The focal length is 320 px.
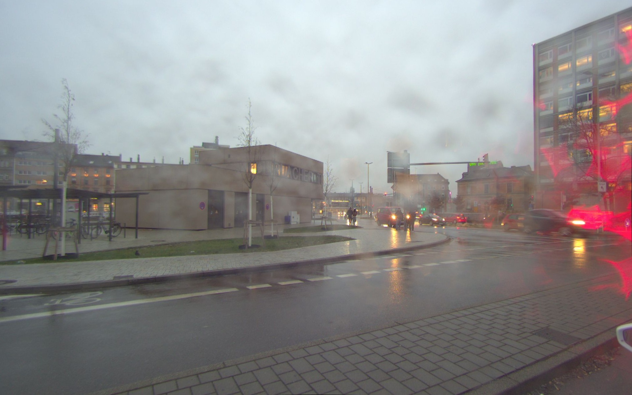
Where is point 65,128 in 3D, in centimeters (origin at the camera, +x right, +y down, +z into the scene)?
(-873, -237, 1117)

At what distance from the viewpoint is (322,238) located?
1633 centimetres

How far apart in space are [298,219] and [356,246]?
25.1 metres

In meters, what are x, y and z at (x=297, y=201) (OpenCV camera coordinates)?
(-2.39, 0.16, 36.64)

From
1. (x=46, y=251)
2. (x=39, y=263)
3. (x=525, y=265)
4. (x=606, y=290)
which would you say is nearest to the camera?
(x=525, y=265)

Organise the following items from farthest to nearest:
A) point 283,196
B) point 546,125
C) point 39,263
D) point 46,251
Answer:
point 546,125 > point 283,196 > point 46,251 > point 39,263

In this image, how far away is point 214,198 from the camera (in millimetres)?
23540

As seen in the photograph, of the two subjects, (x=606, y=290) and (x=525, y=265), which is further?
(x=606, y=290)

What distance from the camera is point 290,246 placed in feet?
42.1

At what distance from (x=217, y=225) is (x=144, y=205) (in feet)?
19.2

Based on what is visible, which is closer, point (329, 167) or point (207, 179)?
point (207, 179)

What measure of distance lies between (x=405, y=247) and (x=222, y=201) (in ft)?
56.2

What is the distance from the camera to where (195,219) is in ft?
75.2

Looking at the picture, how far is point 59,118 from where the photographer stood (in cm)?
1112

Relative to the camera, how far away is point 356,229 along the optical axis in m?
22.6

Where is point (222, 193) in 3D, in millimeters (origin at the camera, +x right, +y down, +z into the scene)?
(-7559, -481, 25523)

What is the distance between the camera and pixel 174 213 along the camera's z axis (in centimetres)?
2317

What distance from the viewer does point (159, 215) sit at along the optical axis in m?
24.3

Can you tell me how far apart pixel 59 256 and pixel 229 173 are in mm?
16189

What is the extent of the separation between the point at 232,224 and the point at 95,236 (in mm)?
10332

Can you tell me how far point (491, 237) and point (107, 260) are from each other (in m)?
60.5

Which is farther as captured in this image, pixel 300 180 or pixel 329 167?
pixel 300 180

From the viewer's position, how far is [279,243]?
45.2ft
